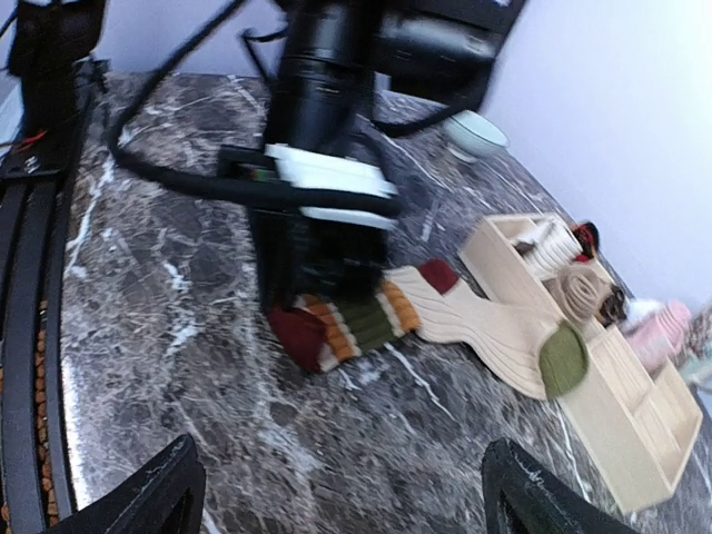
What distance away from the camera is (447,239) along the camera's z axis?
392mm

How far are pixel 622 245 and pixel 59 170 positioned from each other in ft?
2.533

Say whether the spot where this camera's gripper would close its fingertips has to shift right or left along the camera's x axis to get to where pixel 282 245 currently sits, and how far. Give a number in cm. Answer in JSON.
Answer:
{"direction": "left", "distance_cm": 3.6}

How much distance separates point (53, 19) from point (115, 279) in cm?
22.3

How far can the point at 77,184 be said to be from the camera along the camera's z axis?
10.71 inches

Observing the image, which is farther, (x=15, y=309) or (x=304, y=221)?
(x=15, y=309)

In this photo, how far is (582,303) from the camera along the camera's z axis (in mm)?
267

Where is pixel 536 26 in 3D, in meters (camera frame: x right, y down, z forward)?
(0.395, -0.497, 0.608)

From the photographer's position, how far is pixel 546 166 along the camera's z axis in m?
0.651

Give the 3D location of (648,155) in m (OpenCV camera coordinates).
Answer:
(0.498, -0.185, 0.471)

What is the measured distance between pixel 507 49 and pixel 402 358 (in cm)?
74.7

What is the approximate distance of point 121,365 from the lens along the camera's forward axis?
7.69 inches

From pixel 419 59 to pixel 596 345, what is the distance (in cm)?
30.9

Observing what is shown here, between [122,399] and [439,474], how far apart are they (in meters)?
0.198

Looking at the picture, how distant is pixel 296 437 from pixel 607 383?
24.3 cm

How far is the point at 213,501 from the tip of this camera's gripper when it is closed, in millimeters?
121

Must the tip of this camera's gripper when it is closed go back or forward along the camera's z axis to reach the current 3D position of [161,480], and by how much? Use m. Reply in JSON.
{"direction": "back", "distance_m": 0.024}

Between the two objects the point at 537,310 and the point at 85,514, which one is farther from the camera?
the point at 537,310

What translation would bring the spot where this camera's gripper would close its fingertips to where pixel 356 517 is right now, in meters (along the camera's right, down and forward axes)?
(0.006, 0.088, 0.089)

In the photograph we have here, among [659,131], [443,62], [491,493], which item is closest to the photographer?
[491,493]

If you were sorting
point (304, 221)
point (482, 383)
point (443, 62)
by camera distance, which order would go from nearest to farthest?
1. point (304, 221)
2. point (443, 62)
3. point (482, 383)

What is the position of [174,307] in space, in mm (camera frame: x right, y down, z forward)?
(-113, 26, 234)

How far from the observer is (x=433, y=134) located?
0.593m

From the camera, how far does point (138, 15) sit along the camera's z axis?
42.0 cm

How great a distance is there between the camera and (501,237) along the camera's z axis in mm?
328

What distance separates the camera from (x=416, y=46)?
17.1 cm

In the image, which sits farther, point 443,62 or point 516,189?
point 516,189
